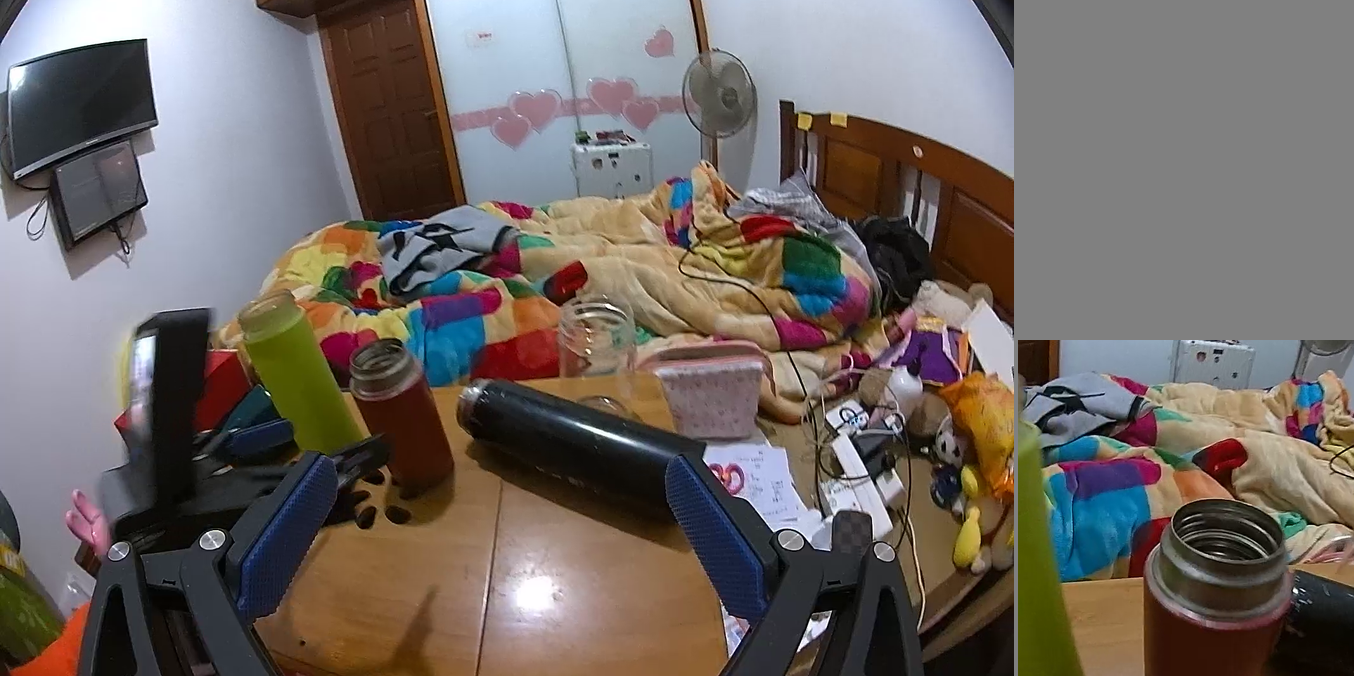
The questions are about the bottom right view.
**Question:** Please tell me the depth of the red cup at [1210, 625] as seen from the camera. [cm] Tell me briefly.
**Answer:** Estimated at 11.9 cm.

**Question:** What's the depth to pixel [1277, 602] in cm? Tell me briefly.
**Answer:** It's 12.7 cm away.

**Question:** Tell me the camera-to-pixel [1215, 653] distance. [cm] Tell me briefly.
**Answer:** It's 12.6 cm away.

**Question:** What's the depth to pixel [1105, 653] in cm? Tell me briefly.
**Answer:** 22.4 cm from the camera.

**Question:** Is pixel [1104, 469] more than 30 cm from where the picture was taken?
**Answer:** Yes.

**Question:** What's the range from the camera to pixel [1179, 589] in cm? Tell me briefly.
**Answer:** Maybe 12.3 cm.

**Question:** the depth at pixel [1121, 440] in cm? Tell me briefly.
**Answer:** Roughly 71.7 cm.

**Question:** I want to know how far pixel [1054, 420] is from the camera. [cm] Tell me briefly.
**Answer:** Close to 64.7 cm.

